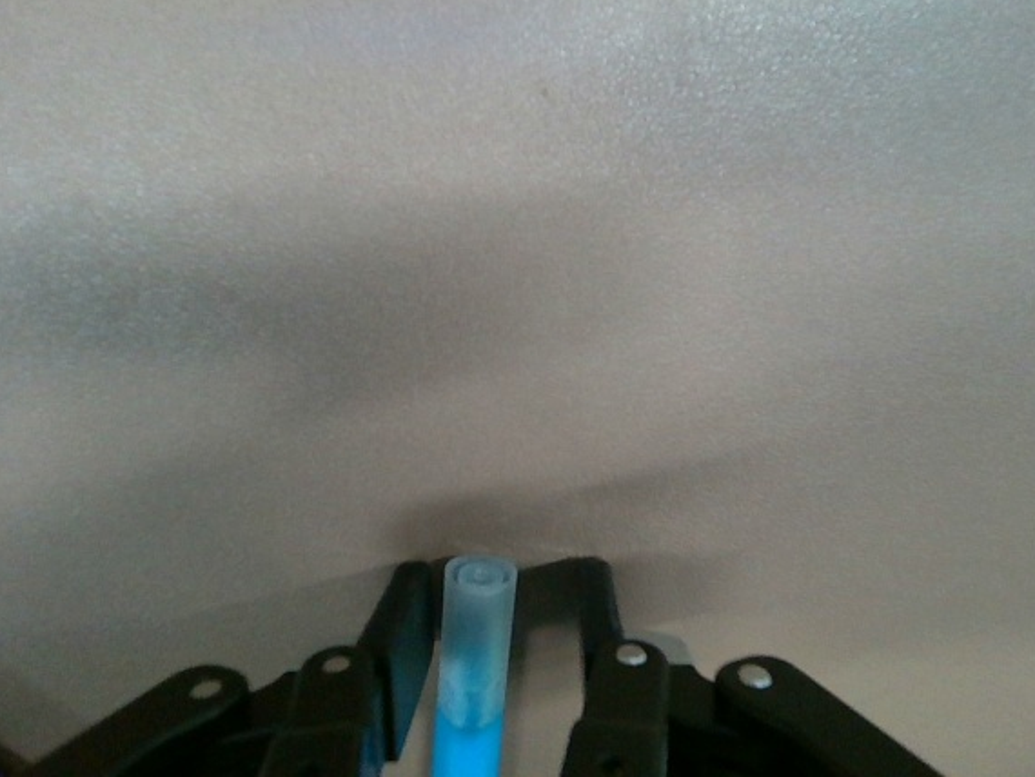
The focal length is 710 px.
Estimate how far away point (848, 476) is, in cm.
15.7
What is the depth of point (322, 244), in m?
0.14
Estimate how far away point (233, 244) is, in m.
0.14
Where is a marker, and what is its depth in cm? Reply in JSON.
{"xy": [471, 632], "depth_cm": 14.2}
